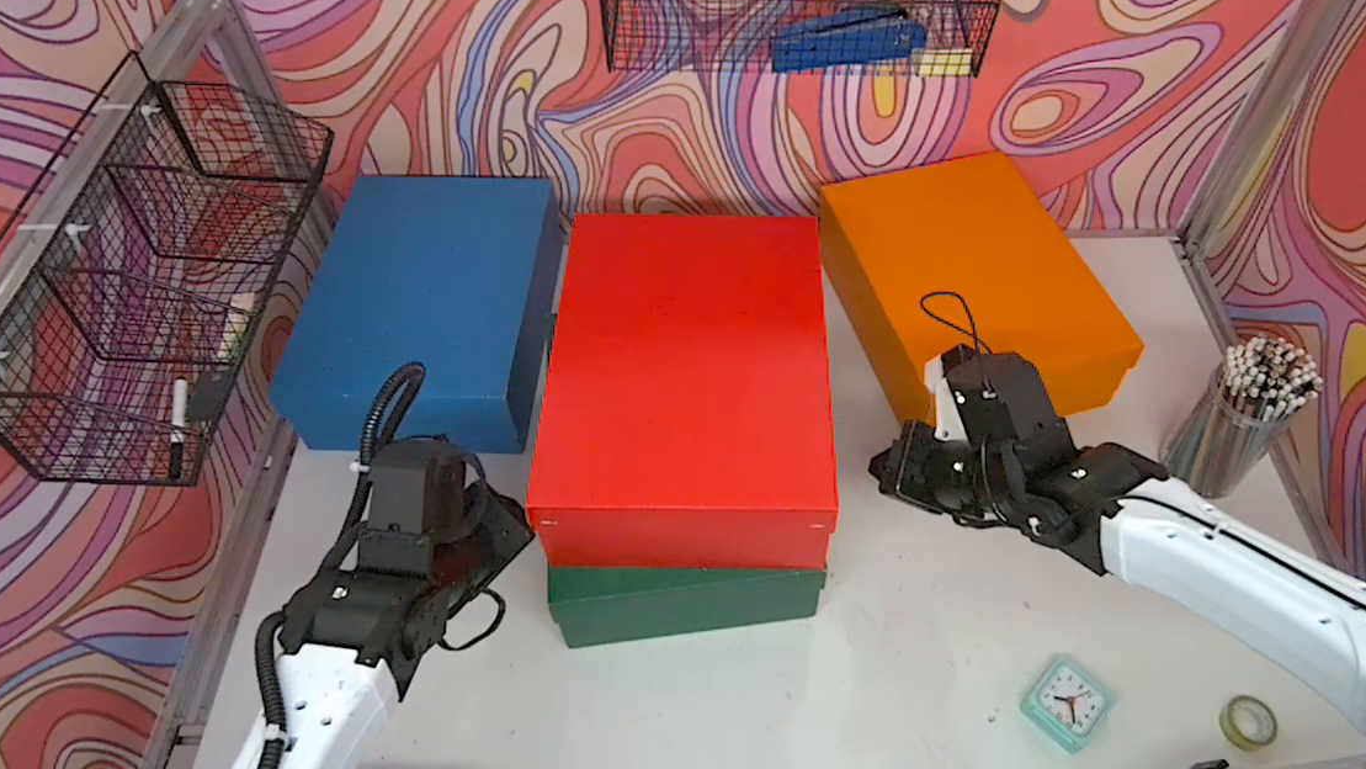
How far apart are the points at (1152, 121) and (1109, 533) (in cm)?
74.2
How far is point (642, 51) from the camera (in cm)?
105.9
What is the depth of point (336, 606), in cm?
55.8
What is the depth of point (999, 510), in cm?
69.4
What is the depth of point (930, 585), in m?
0.922
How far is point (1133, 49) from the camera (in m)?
1.059
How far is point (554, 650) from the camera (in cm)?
87.4
